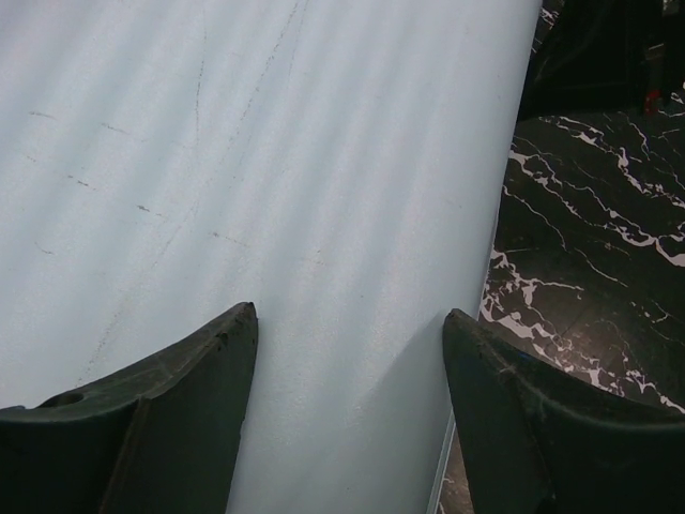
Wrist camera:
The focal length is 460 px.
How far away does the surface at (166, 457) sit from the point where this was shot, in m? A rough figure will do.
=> approximately 0.08 m
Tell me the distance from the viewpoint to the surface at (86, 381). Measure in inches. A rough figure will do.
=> approximately 6 in
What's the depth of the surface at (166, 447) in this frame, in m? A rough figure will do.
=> approximately 0.08 m
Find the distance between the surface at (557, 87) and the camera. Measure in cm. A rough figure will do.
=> approximately 29 cm
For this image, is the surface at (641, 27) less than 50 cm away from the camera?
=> yes
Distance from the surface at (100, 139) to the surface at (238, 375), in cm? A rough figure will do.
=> approximately 11 cm
